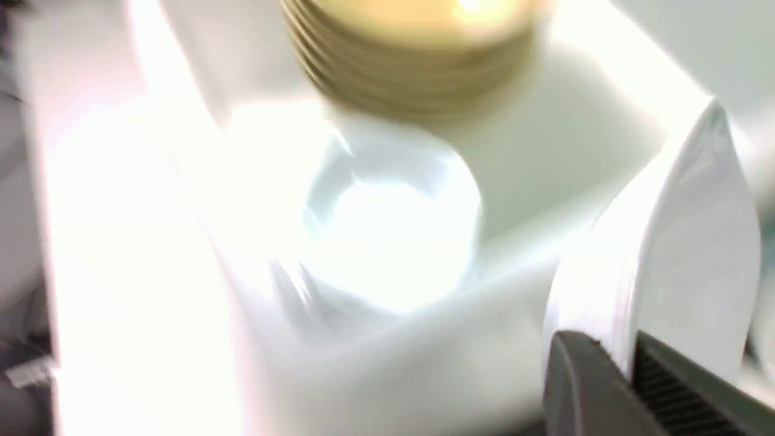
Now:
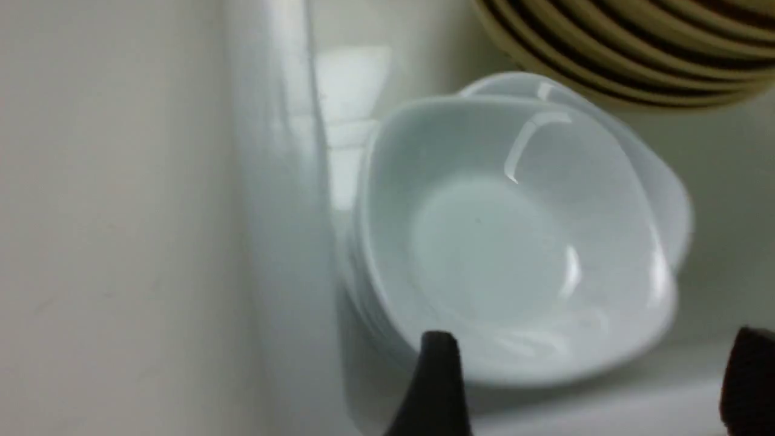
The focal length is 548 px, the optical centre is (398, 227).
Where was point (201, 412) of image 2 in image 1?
[234, 396]
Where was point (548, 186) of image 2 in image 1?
[401, 182]
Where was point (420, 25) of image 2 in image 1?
[330, 123]
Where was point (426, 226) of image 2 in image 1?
[333, 225]
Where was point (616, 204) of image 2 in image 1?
[439, 178]
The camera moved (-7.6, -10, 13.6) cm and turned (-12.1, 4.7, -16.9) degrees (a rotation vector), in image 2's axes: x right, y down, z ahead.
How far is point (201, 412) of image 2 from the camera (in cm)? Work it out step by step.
Match in image 1: (234, 396)
Lens distortion: small
Corrected for the turn = (234, 396) rotated by (12.1, -4.7, 16.9) degrees = (165, 220)
Shift in y = 220 − 412 = -192 px
Pixels from centre = 220 − 227 = -7 px
Depth = (focal length × move down − pixels from centre × move ahead) ÷ shift = (548 × (-10) − (-7) × 13.6) ÷ (-192) = (-5480 − (-95.2)) ÷ (-192) = -5384.8 ÷ (-192) = 28.0 cm
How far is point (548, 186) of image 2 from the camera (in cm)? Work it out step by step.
Match in image 1: (401, 182)
Lens distortion: small
Corrected for the turn = (401, 182) rotated by (12.1, -4.7, 16.9) degrees = (387, 59)
Shift in x = 387 − 548 = -161 px
Pixels from centre = 387 − 398 = -11 px
Depth = (focal length × move right − pixels from centre × move ahead) ÷ shift = (548 × (-7.6) − (-11) × 13.6) ÷ (-161) = (-4164.8 − (-149.6)) ÷ (-161) = -4015.2 ÷ (-161) = 24.9 cm
